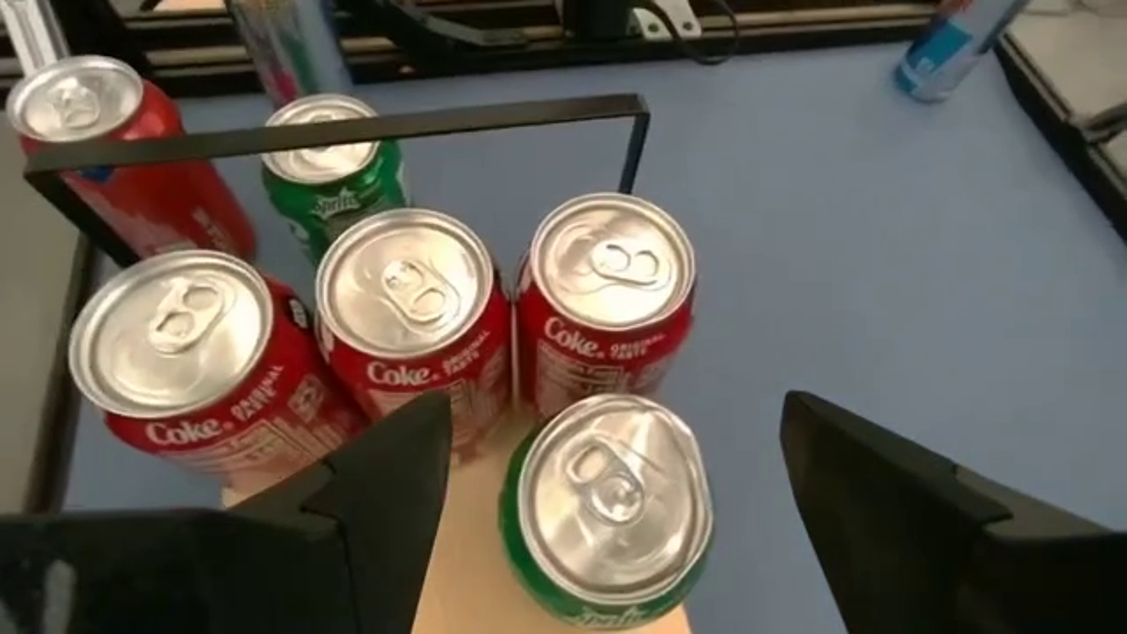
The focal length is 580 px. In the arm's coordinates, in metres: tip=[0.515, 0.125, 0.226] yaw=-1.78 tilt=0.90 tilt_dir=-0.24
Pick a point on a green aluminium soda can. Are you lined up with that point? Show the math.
Green aluminium soda can: pixel (604, 513)
Where the gripper would land, going straight down: (605, 486)
Gap right in the image ≈ -0.001 m
Gap up in the image ≈ -0.007 m
Image right, in the arm's axes = (cos(yaw), sin(yaw)) = (cos(-1.78), sin(-1.78)) = (-0.208, -0.978)
Image up, in the arm's axes = (-sin(yaw), cos(yaw)) = (0.978, -0.208)
Move = gap right × image right + gap up × image up = -0.001 × (-0.208, -0.978) + (-0.007) × (0.978, -0.208) = (-0.007, 0.002) m
Goal = tip + move = (0.515, 0.125) + (-0.007, 0.002) = (0.508, 0.127) m
Length of the move = √((-0.007)² + 0.002²) = 0.007 m
Lined up (within 0.02 m)? 0.007 < 0.02, so yes
